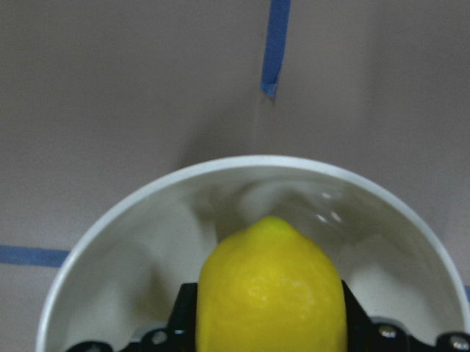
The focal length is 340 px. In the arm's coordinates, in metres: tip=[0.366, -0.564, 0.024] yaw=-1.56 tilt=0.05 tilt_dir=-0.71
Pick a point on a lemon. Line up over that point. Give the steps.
Lemon: pixel (270, 293)
Spot straight below the gripper: (261, 298)
Gap right in the image ≈ 0.000 m
Gap up in the image ≈ 0.019 m
Image right, in the arm's axes = (cos(yaw), sin(yaw)) = (cos(-1.56), sin(-1.56)) = (0.011, -1.000)
Image up, in the arm's axes = (-sin(yaw), cos(yaw)) = (1.000, 0.011)
Move = gap right · image right + gap up · image up = 0.000 · (0.011, -1.000) + 0.019 · (1.000, 0.011) = (0.019, 0.000) m
New position = tip + move = (0.366, -0.564) + (0.019, 0.000) = (0.385, -0.564) m
Length of the move = √(0.019² + 0.000²) = 0.019 m
Already lined up (within 0.02 m)? 0.019 < 0.02, so yes
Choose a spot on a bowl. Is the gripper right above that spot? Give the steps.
Bowl: pixel (242, 164)
Spot straight below the gripper: (261, 298)
Gap right in the image ≈ -0.007 m
Gap up in the image ≈ 0.064 m
Image right, in the arm's axes = (cos(yaw), sin(yaw)) = (cos(-1.56), sin(-1.56)) = (0.011, -1.000)
Image up, in the arm's axes = (-sin(yaw), cos(yaw)) = (1.000, 0.011)
Move = gap right · image right + gap up · image up = -0.007 · (0.011, -1.000) + 0.064 · (1.000, 0.011) = (0.064, 0.008) m
New position = tip + move = (0.366, -0.564) + (0.064, 0.008) = (0.430, -0.556) m
Length of the move = √(0.064² + 0.008²) = 0.064 m
Lined up (within 0.02 m)? 0.064 ≥ 0.02, so no
